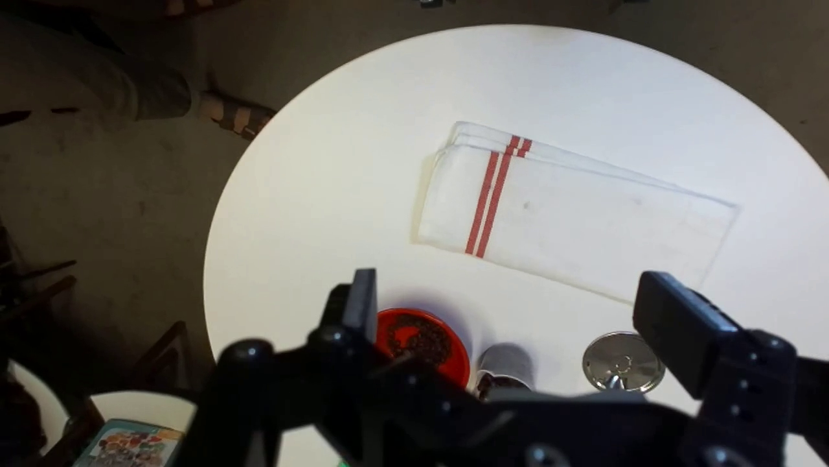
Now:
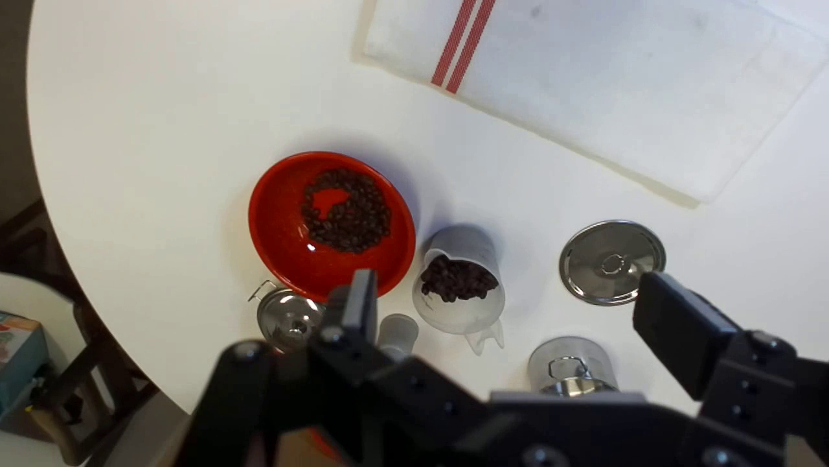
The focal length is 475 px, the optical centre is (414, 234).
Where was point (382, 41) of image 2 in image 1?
[430, 232]
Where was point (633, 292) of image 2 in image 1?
[643, 386]
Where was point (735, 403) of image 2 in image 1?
on the gripper
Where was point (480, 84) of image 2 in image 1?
[498, 251]
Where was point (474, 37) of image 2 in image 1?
[489, 224]
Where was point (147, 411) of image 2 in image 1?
out of view
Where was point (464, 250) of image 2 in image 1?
[506, 365]
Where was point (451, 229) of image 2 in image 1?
[496, 347]
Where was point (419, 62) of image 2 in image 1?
[455, 242]
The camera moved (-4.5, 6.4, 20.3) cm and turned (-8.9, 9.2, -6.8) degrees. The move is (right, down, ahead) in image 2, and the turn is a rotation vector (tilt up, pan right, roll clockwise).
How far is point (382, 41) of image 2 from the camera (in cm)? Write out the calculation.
Same point in image 1: (430, 232)
Lens distortion: small
Corrected for the turn = (430, 232) rotated by (8.9, -9.2, 6.8) degrees = (358, 155)
Shift in y = 155 − 41 = 114 px
Pixels from centre = 155 − 234 = -79 px
Depth = (focal length × move down − pixels from centre × move ahead) / shift = (475 × 6.4 − (-79) × 20.3) / 114 = (3040 − (-1603.7)) / 114 = 4643.7 / 114 = 40.7 cm
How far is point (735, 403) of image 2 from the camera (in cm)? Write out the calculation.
Same point in image 1: it moves with the camera, so can't triangulate
Depth ≈ 8.8 cm
